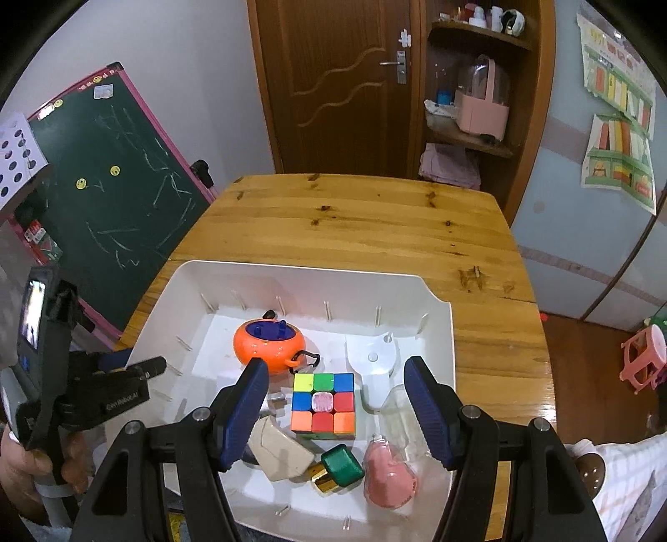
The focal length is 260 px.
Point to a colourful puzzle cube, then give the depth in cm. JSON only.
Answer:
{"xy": [324, 405], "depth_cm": 20.3}

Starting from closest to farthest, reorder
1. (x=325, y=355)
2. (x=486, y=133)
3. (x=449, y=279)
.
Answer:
(x=325, y=355)
(x=449, y=279)
(x=486, y=133)

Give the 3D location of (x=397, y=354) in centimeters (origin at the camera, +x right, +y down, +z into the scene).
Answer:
(6.8, 6.8, 28.4)

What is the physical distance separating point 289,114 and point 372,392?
1.537 meters

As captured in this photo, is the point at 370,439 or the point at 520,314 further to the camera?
the point at 520,314

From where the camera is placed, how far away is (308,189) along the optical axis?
1.741ft

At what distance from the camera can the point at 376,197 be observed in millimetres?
493

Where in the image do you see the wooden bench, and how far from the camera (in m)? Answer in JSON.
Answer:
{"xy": [358, 224], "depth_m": 0.439}

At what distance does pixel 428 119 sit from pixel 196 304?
1024mm

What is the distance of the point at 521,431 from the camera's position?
0.063 meters

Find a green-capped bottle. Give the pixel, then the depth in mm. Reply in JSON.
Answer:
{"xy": [339, 466], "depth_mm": 182}

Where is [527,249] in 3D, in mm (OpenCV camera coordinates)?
(762, -180, 816)

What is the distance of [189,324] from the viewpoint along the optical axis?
0.302m

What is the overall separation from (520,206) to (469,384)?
775mm

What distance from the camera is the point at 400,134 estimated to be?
3.844 feet

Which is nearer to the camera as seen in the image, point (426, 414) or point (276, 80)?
point (426, 414)

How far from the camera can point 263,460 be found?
181mm

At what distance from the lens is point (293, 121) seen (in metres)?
1.254

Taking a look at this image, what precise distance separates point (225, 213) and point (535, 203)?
95.4 centimetres

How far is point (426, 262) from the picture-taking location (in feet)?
1.228

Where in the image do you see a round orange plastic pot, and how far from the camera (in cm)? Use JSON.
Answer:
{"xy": [269, 343], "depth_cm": 23.4}

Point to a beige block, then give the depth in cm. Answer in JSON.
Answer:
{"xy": [280, 451], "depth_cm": 18.4}

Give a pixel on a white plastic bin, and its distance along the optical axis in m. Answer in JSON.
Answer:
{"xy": [437, 333], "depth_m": 0.243}
